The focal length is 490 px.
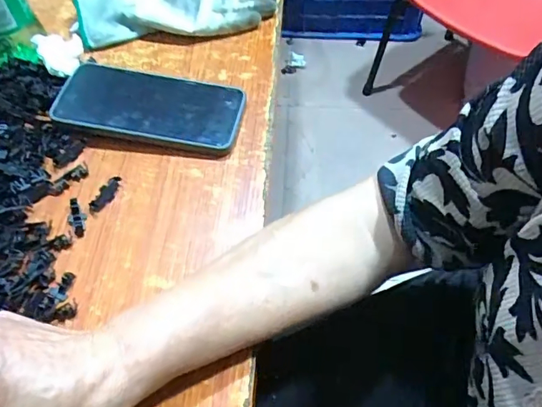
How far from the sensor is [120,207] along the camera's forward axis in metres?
0.401

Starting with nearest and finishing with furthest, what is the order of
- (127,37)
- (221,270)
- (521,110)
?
(521,110), (221,270), (127,37)

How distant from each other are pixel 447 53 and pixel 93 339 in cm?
146.9

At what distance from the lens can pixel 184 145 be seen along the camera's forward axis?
0.430 metres

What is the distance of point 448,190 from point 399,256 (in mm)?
64

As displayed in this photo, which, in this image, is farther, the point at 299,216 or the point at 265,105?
the point at 265,105

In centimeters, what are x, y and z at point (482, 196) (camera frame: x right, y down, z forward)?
(12.3, -0.4, 28.6)

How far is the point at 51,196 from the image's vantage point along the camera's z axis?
408mm

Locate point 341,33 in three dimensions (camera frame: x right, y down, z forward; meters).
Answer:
(0.222, -0.538, 1.559)

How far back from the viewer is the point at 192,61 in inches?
19.85

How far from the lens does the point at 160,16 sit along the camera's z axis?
0.538m

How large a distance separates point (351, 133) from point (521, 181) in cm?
102.3

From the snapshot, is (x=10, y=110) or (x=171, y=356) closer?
(x=171, y=356)

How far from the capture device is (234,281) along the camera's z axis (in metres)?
0.315

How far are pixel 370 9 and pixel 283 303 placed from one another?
138.9 cm

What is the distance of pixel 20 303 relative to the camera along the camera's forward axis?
1.136 feet

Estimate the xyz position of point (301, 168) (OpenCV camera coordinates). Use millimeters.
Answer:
(72, -82, 1171)

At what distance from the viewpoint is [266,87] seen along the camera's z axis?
0.478 m

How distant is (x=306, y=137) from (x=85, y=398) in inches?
43.60

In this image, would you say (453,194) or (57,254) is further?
(57,254)

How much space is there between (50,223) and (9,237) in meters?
0.031

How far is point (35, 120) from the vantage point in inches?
17.87

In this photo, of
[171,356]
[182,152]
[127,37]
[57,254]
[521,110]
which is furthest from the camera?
[127,37]
